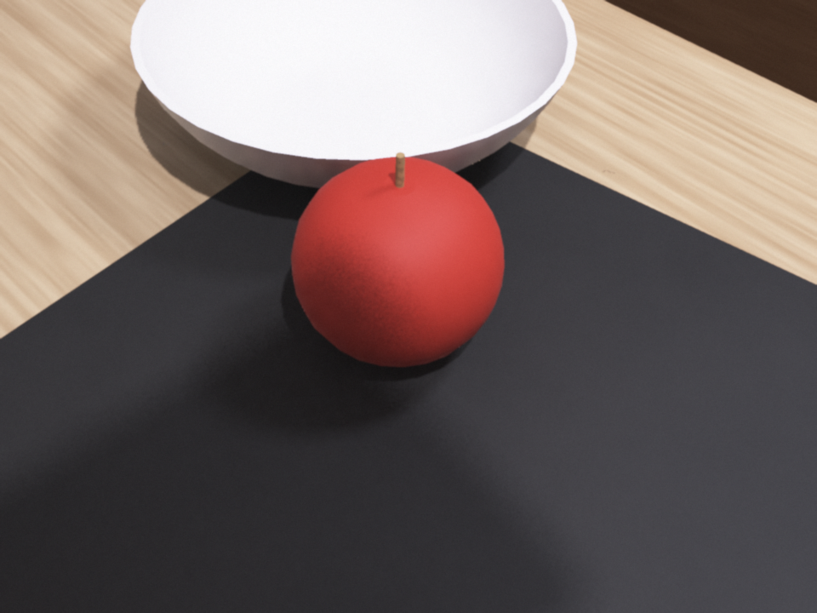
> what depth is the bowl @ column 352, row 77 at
approximately 398 millimetres
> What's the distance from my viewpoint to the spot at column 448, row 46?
approximately 404 millimetres
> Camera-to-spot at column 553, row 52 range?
approximately 361 millimetres
